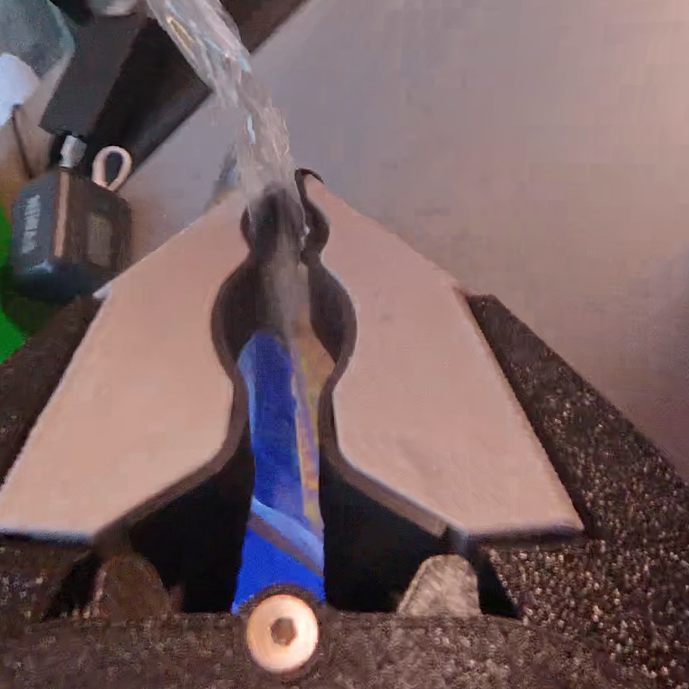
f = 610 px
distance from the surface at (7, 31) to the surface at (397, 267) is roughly 244 centimeters
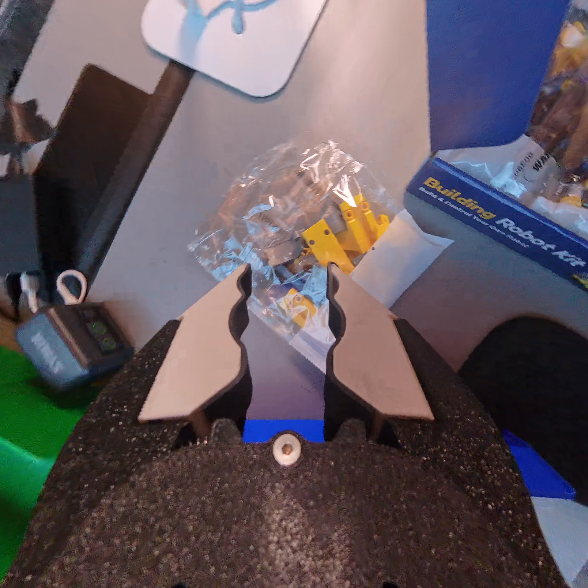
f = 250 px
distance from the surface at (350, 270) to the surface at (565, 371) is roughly 21 centimeters
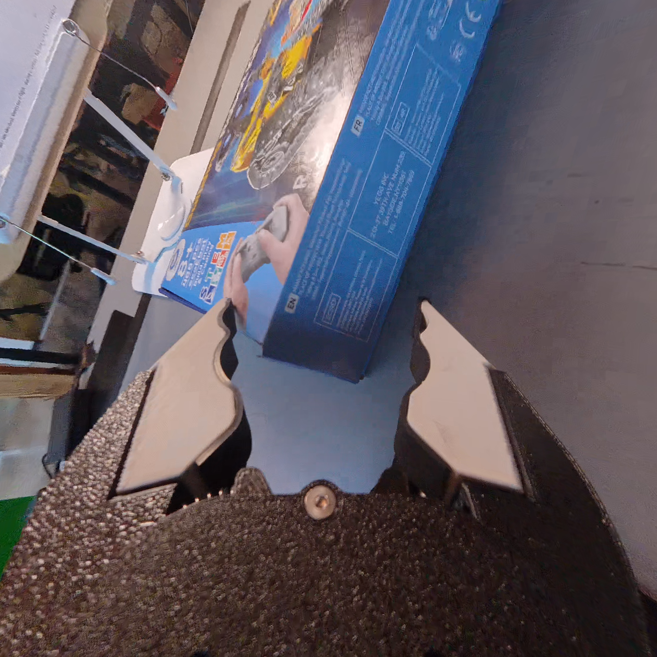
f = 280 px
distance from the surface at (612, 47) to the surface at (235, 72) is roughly 46 centimeters
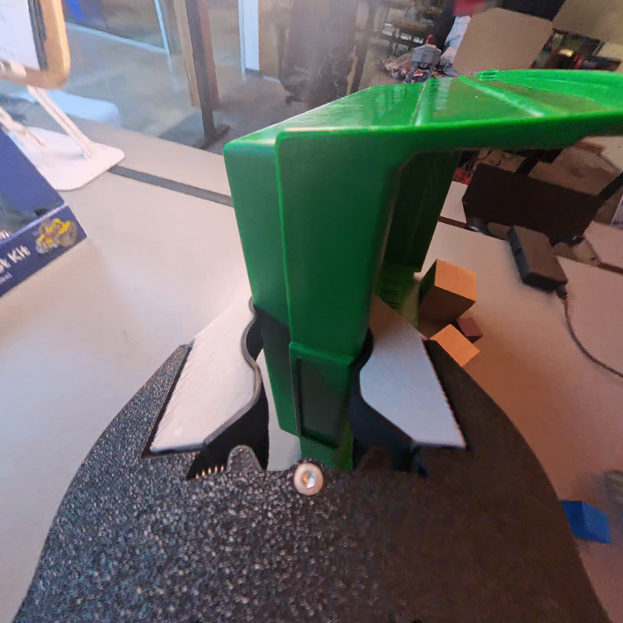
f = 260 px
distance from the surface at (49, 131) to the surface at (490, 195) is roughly 92 centimeters
